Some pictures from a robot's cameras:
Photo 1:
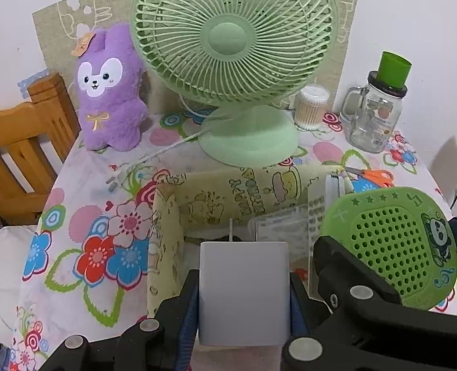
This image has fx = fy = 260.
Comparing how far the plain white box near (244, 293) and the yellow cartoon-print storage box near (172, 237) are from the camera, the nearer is the plain white box.
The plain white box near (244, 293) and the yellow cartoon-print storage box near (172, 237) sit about 0.159 meters from each other.
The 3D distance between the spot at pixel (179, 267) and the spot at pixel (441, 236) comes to 0.238 meters.
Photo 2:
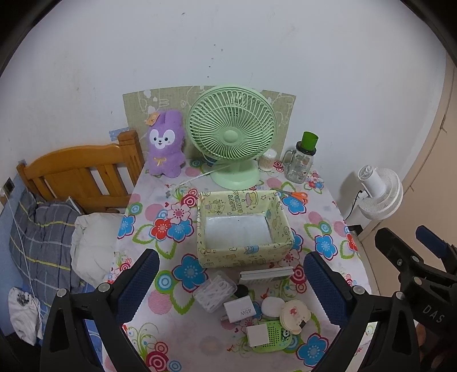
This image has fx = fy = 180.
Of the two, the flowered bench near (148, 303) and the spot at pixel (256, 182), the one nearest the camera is the flowered bench near (148, 303).
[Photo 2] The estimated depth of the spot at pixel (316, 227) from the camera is 0.485 meters.
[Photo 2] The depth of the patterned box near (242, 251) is 0.323 meters.
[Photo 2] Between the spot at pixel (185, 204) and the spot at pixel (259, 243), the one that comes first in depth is the spot at pixel (259, 243).
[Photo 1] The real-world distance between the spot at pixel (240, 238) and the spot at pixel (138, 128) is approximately 0.273 meters.
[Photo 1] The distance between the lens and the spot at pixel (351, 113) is 0.426 meters.
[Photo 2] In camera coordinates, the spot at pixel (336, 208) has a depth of 0.546 meters.
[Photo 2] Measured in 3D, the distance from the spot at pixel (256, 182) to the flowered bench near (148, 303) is 0.486 meters.
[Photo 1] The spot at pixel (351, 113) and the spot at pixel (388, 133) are 0.081 meters apart.
